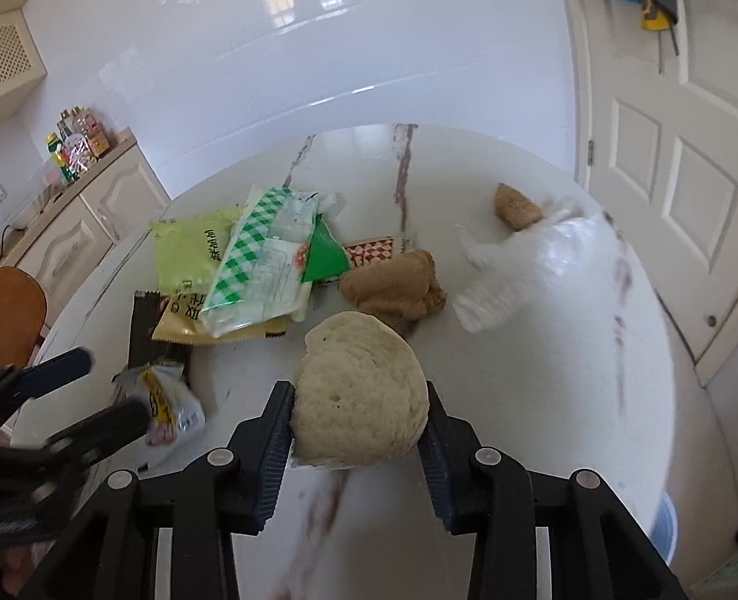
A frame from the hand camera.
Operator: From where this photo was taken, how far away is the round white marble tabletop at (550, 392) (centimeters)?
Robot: 11.5 cm
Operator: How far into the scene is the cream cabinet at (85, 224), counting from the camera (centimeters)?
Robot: 83.5 cm
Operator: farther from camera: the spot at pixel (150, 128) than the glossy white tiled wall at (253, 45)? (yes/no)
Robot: yes
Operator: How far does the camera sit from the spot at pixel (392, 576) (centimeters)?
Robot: 8.7 cm
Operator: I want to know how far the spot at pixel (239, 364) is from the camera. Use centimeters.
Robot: 17.0 cm
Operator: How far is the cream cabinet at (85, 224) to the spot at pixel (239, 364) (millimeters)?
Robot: 1117 mm
